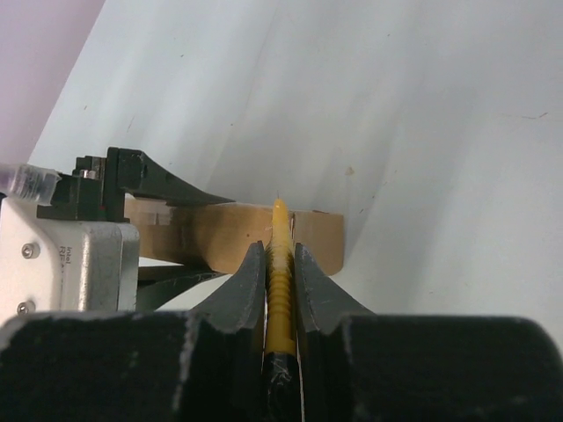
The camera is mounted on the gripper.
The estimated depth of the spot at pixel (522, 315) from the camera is 23.3 cm.
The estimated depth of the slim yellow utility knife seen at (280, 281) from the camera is 11.6 cm.
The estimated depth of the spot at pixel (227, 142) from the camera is 40.4 cm.
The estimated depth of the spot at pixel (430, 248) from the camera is 27.2 cm.
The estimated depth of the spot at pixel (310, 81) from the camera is 37.2 cm.
